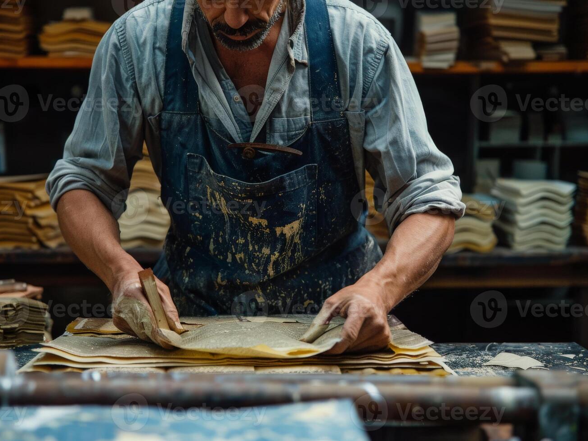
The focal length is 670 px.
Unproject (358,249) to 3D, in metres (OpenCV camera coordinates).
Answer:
(0.23, 0.11, 2.41)

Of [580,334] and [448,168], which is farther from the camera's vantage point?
[580,334]

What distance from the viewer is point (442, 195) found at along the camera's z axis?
2084 millimetres

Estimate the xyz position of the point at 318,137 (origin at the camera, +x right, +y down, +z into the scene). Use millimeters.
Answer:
(81, -272, 2209)

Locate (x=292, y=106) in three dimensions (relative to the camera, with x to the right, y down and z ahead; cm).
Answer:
(-1, -37, 218)

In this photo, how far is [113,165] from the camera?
221cm

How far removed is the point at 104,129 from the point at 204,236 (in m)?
0.49

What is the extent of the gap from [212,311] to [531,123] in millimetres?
2932

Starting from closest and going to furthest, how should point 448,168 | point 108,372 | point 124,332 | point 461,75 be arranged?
1. point 108,372
2. point 124,332
3. point 448,168
4. point 461,75

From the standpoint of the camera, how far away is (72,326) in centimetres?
192

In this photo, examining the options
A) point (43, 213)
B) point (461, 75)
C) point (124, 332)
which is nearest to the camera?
point (124, 332)

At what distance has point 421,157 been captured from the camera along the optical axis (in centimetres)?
214

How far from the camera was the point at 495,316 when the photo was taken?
5.16 meters

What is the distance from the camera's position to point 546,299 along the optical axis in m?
5.13

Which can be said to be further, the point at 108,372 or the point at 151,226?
the point at 151,226

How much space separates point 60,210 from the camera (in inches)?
87.1

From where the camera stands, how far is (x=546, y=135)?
4.43 meters

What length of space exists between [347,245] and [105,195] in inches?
33.6

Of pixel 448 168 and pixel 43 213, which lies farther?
pixel 43 213

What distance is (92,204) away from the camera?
7.17 ft

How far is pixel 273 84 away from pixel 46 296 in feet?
11.2

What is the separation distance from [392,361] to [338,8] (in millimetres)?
1208

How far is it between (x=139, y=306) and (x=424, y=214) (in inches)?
35.8
